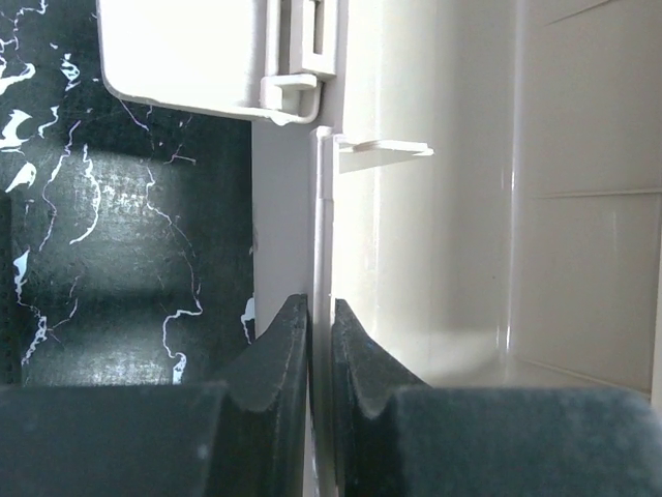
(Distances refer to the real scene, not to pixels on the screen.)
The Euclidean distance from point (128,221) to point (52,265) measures three centimetres.
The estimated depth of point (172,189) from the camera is twenty centimetres.
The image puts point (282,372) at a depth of eight centimetres.
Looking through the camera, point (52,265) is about eighteen centimetres away.
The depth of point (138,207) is nineteen centimetres.
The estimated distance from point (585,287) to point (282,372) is twenty centimetres.
